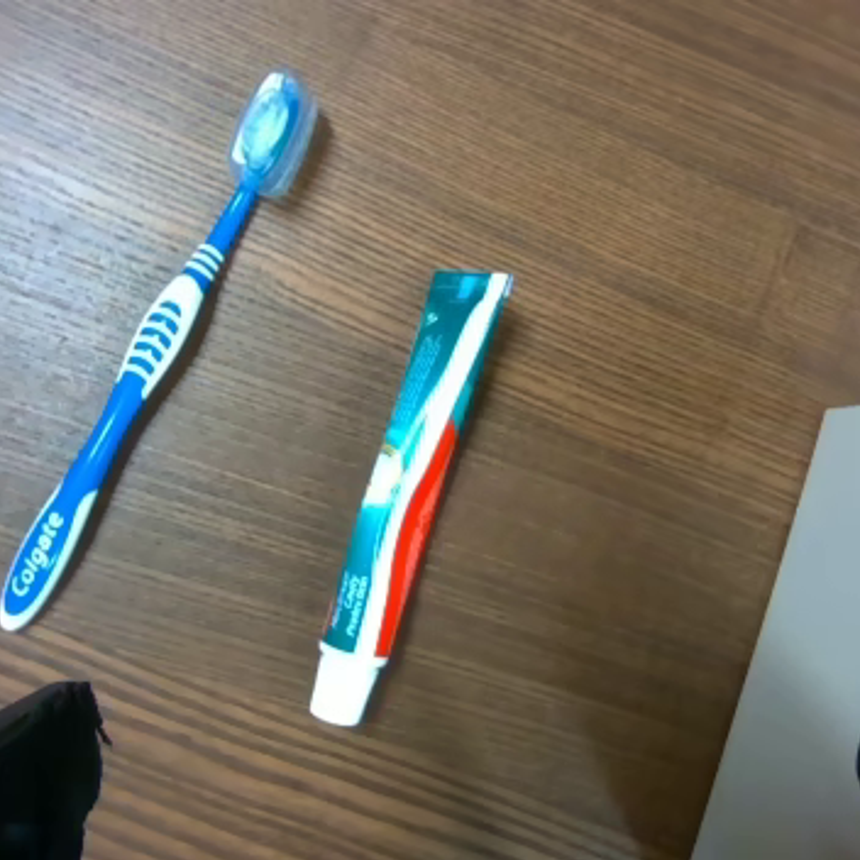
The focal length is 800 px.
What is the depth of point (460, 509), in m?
0.259
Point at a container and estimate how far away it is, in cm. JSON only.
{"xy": [851, 660], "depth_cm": 22.4}
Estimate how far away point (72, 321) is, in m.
0.241
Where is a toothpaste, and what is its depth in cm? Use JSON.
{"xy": [406, 499], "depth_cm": 23.6}
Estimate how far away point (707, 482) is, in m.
0.274
